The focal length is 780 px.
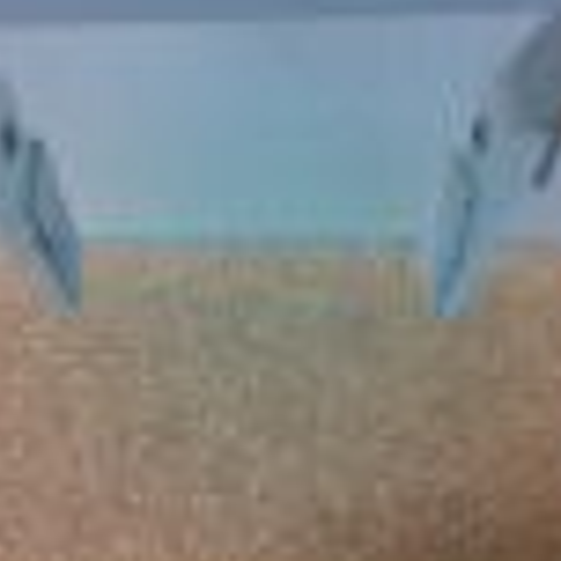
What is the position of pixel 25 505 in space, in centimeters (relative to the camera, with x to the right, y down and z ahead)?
(-9.8, 8.7, 30.2)

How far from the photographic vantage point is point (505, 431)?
0.309m

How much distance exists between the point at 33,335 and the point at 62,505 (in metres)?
0.088

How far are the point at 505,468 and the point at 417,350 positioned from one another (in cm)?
6.3

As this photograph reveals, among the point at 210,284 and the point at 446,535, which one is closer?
the point at 446,535

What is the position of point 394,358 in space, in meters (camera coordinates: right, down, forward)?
(0.049, 0.034, 0.335)

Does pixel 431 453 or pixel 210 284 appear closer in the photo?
pixel 431 453

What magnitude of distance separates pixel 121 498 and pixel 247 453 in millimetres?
51

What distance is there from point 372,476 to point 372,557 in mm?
31

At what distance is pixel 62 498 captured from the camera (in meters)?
0.303

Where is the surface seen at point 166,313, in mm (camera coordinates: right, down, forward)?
(-53, 15, 360)

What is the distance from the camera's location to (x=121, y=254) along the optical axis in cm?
38.7

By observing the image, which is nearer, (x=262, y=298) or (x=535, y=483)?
(x=535, y=483)

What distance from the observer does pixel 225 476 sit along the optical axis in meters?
0.304

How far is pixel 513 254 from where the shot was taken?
371mm

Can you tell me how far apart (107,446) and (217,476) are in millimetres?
48

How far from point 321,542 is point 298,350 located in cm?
8.6

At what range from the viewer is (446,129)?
0.336 meters

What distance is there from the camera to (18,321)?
0.363 meters

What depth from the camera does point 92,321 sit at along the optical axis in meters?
0.360

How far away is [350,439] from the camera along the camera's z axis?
1.021 feet
